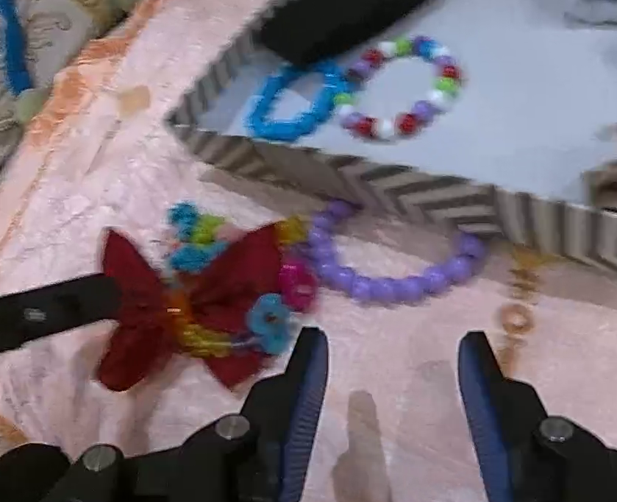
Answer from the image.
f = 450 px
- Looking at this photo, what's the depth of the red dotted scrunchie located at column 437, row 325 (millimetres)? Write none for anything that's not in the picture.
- none
- Camera distance of the box located at column 554, row 230 (millimetres)? Write none for anything that's not in the picture.
- 117mm
